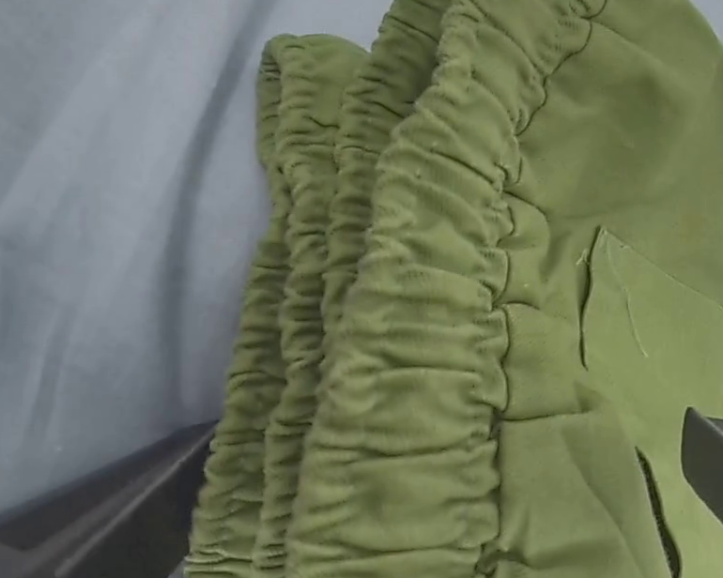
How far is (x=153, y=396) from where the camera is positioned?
0.08m

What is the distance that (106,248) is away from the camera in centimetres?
7.5

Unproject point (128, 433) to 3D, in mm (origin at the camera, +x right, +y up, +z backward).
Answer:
(-37, -23, -75)

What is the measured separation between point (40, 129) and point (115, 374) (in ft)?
0.13

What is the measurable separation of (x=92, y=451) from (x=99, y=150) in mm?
46

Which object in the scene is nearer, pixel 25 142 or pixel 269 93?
pixel 25 142

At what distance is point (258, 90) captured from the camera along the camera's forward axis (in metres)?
0.09

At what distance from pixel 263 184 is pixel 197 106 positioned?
1.9 cm

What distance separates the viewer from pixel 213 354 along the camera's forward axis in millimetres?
86

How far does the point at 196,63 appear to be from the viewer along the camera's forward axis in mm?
85

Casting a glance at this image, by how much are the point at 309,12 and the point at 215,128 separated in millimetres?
41

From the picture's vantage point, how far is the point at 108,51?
73 mm

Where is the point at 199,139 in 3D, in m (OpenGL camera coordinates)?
(-0.030, 0.026, -0.086)

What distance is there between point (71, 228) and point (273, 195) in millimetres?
37

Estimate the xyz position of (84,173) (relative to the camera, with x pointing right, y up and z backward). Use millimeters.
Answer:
(-44, 16, -71)

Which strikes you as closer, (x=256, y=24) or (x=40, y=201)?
(x=40, y=201)

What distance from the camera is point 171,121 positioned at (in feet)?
0.27

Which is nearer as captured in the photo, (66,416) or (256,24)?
(66,416)

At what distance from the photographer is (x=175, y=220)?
0.272ft

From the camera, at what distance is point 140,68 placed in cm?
7.7
